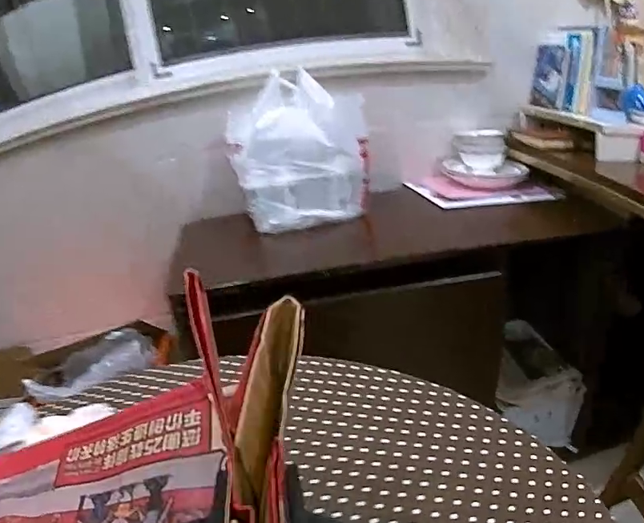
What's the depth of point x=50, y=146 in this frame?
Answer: 100.7 centimeters
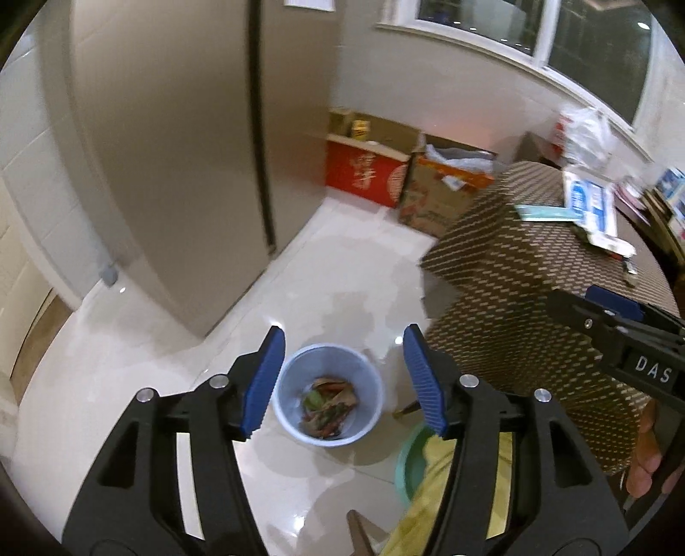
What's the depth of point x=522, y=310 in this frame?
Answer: 23.2 centimeters
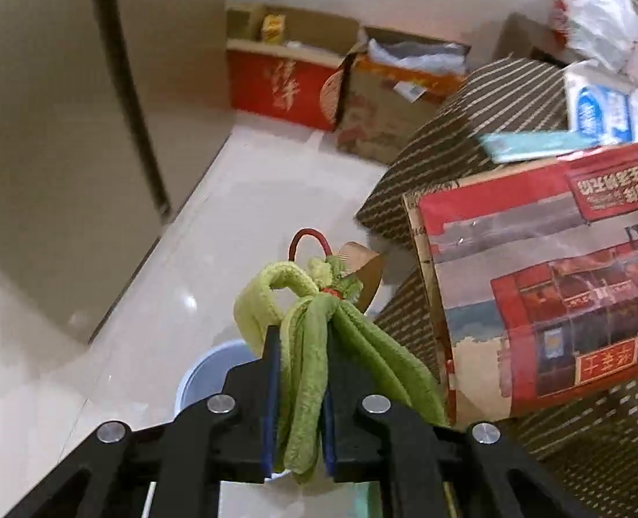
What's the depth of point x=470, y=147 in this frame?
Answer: 25.3 centimeters
